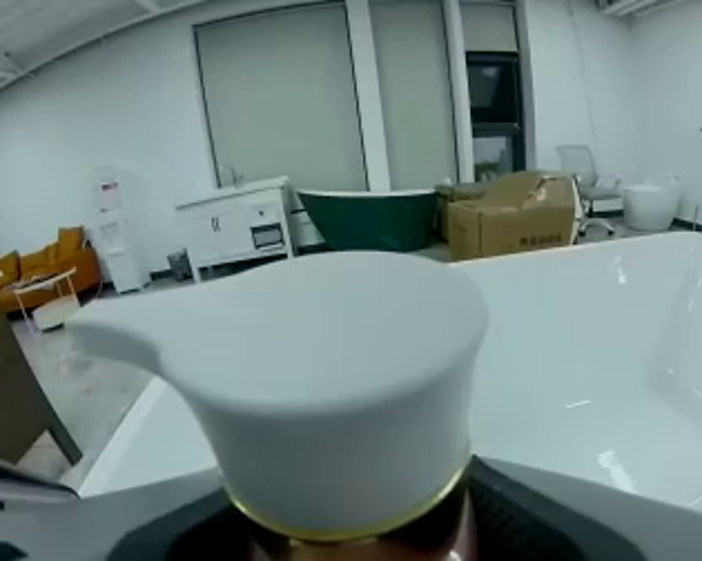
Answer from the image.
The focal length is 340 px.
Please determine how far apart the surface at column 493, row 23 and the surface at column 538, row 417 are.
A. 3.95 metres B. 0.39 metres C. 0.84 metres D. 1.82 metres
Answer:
A
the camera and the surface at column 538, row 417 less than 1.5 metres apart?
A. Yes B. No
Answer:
A
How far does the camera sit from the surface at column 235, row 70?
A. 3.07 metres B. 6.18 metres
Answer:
A
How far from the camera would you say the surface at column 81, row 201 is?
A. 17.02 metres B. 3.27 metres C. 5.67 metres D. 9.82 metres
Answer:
B
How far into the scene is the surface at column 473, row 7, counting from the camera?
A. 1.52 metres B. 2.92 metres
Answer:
B
